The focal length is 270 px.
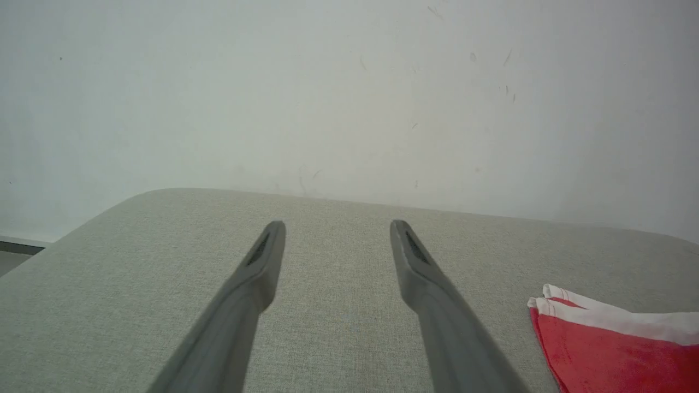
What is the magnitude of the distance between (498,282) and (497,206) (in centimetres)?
38.3

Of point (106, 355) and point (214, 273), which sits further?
point (214, 273)

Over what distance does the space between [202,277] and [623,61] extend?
77.3 centimetres

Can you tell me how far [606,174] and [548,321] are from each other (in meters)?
0.526

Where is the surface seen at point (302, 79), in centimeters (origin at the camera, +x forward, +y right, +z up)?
(52.9, -9.3, 25.9)

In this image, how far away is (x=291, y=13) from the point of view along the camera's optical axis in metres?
0.476

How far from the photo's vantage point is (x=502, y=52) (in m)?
0.476

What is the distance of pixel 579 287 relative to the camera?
0.976 feet

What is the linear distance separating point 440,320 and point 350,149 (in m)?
0.546

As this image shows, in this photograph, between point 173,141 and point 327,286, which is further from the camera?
point 173,141

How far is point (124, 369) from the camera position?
7.60 inches

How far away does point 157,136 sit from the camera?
2.008 feet

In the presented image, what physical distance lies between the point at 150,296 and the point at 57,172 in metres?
0.756

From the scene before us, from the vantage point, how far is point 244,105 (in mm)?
563

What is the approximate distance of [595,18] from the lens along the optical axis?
17.21 inches

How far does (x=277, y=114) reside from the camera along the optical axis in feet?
1.860

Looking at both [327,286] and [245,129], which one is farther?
[245,129]

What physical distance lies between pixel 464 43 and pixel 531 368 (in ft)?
1.677

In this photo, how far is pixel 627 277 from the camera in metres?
0.323

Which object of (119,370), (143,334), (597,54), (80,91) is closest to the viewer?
(119,370)

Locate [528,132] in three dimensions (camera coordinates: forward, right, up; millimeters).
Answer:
(539, 369, 158)

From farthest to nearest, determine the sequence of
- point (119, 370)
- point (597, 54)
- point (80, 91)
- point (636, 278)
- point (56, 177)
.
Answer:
point (56, 177), point (80, 91), point (597, 54), point (636, 278), point (119, 370)

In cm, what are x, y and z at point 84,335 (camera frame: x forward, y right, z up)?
(21.4, -22.4, -10.7)
